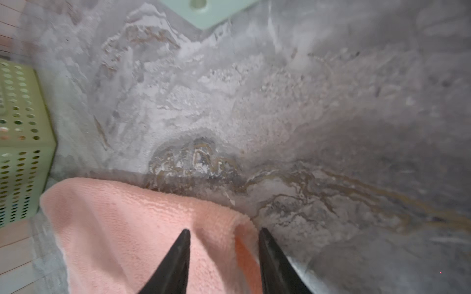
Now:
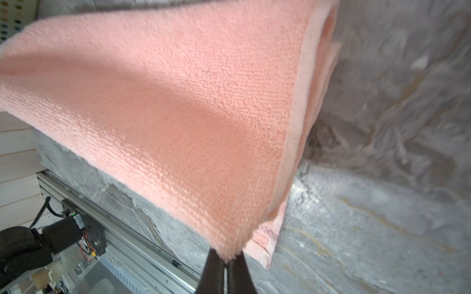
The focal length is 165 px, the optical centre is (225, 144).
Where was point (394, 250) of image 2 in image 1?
out of view
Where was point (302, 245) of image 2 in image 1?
out of view
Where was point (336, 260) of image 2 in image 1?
out of view
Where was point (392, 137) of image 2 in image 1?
out of view
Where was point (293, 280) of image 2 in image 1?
out of view
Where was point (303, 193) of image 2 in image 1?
out of view
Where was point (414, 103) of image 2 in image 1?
out of view
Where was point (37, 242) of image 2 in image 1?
out of view
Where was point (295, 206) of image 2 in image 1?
out of view
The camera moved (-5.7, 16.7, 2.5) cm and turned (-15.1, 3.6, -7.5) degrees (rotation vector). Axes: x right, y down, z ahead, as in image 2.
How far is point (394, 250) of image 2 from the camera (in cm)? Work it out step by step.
Same point in image 1: out of view, so can't triangulate
Depth ≈ 11.4 cm
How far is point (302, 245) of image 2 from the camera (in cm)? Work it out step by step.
Same point in image 1: out of view, so can't triangulate
Depth ≈ 14.6 cm
